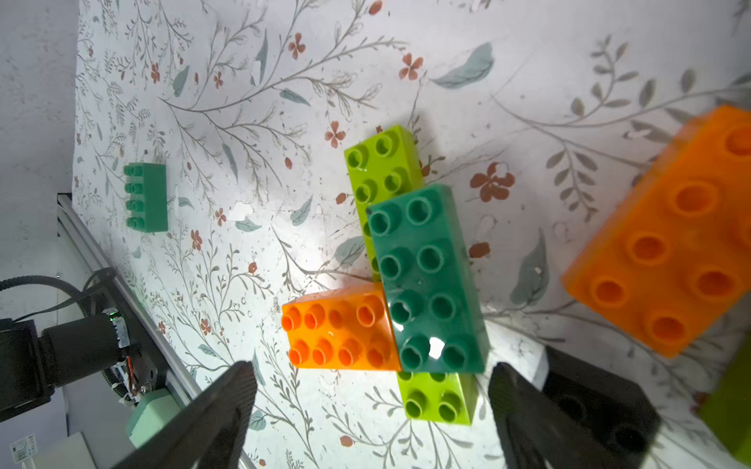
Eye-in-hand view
How far ahead of the fingertips is the lime brick near 381,162, measured along the gripper's pointing direction? (Unit: millimeters)
61

If I wanted my jaws lined up with the lime brick near 381,162, how far would I slide sideways? (Unit: millimeters)
3 to the right

Looking at this wrist-camera photo, should the end effector go up or down to be pointed right at the lime brick near 381,162?
up

